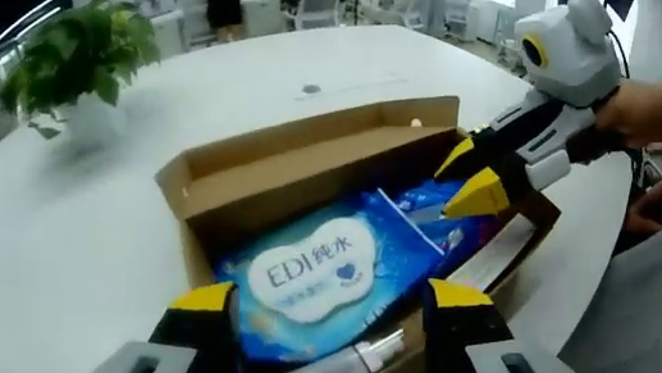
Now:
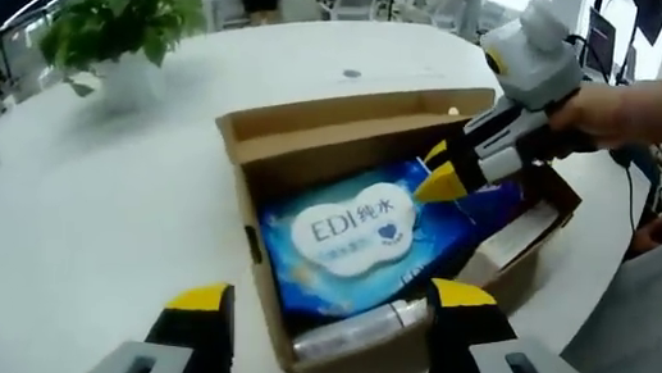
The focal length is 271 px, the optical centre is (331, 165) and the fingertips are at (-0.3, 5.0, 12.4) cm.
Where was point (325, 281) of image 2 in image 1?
[286, 328]
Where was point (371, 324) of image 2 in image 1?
[335, 368]
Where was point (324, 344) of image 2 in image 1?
out of view
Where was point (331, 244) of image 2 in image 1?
[287, 289]
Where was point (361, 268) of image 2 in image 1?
[321, 312]
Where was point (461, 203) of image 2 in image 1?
[428, 231]
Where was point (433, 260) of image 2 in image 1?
[397, 298]
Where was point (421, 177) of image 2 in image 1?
[380, 208]
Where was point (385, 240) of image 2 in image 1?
[344, 282]
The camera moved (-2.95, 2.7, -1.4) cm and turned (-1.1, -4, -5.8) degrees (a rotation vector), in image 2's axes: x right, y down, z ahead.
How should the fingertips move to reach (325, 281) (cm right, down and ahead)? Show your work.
Same point in image 1: (286, 328)
Lens distortion: too large to triangulate
Estimated depth ≈ 19.5 cm
Right of the camera ≈ -0.4 cm
Down from the camera ≈ 8.9 cm
Offset = (right, down, depth) - fingertips = (-0.4, 8.9, 19.5) - (-0.3, 5.0, 12.4) = (-0.1, 3.9, 7.1) cm
If I closed now, would that point be between the fingertips? no
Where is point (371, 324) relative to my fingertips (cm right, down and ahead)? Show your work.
Same point in image 1: (335, 368)
Lens distortion: too large to triangulate
Estimated depth ≈ 16.7 cm
Right of the camera ≈ 2.9 cm
Down from the camera ≈ 11.3 cm
Offset = (right, down, depth) - fingertips = (2.9, 11.3, 16.7) - (-0.3, 5.0, 12.4) = (3.2, 6.3, 4.3) cm
If I closed now, would that point be between the fingertips? no
